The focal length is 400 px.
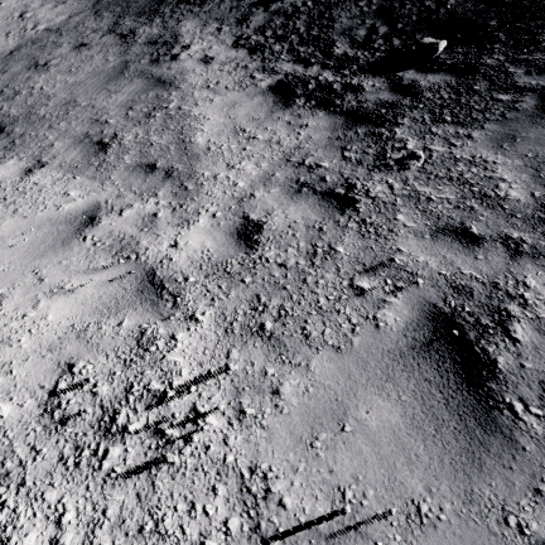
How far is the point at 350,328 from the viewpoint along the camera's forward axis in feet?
9.61

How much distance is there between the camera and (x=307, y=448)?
2.24 metres

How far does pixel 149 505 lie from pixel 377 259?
100 inches

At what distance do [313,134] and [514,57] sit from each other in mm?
3613

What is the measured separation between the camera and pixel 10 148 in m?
7.15

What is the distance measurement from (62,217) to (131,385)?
2.93 metres

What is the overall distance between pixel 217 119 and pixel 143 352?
4.60 meters

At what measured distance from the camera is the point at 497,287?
3.03 meters

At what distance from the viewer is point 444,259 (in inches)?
133

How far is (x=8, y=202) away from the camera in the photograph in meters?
5.28

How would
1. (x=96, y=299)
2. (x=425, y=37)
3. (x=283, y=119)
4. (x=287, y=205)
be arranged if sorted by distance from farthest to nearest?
(x=425, y=37)
(x=283, y=119)
(x=287, y=205)
(x=96, y=299)

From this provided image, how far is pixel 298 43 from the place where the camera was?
8921 mm

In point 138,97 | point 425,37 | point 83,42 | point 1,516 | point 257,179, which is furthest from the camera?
point 83,42

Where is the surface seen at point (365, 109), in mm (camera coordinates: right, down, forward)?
(1383, -2389, 6274)

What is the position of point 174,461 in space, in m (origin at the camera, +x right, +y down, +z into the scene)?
(-0.57, 1.10, 2.24)

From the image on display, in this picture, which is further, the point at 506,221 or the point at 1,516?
the point at 506,221

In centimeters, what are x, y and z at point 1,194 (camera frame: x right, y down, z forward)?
(-356, -99, 550)

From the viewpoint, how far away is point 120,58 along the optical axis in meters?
9.61

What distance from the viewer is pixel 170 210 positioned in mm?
4805

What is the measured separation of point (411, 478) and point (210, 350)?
160 cm

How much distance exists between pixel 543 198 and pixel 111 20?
12.1 m

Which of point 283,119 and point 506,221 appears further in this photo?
point 283,119

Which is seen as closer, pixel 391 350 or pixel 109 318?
pixel 391 350
